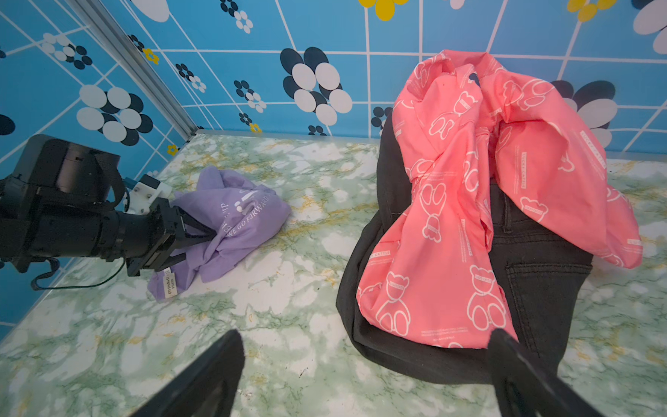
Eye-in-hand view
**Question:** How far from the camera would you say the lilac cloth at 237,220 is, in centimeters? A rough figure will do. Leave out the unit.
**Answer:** 43

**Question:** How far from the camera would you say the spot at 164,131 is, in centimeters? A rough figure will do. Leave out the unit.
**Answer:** 78

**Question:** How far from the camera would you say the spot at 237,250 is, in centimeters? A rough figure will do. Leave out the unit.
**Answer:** 45

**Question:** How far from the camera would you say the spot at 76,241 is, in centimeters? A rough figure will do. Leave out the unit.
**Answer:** 33

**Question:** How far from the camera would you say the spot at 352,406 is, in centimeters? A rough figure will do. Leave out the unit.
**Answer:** 31

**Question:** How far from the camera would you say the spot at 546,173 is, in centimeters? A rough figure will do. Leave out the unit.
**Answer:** 26

